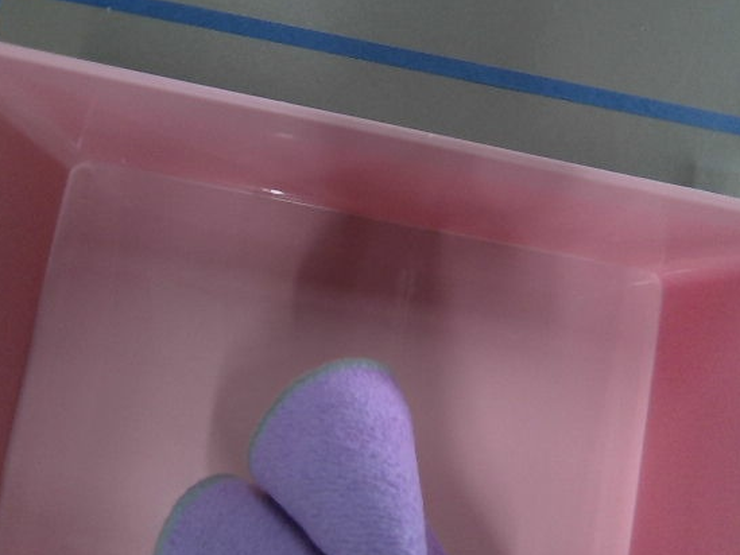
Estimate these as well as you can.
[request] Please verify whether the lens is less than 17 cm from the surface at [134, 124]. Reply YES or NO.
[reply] NO
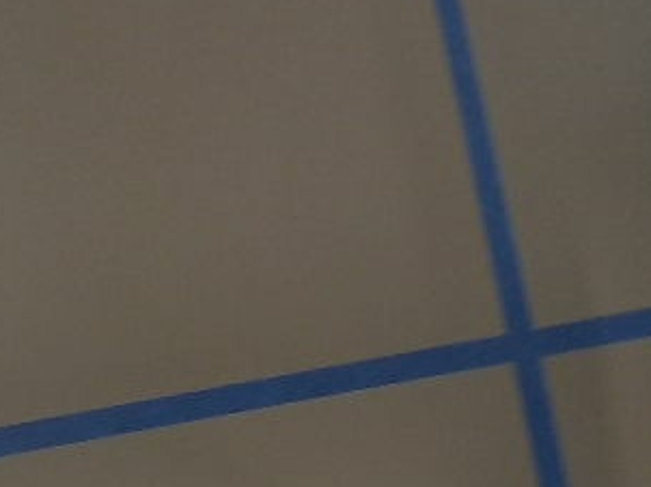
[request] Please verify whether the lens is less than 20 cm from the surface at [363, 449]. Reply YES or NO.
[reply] NO
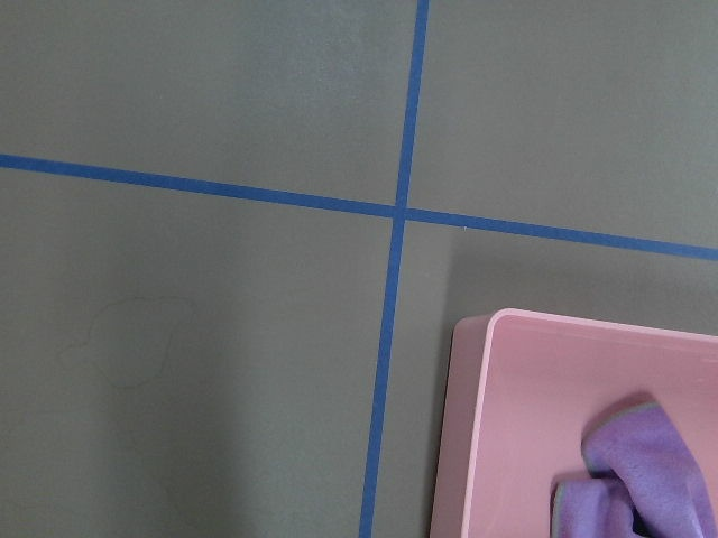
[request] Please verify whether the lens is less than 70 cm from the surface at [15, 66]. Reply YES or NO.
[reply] YES
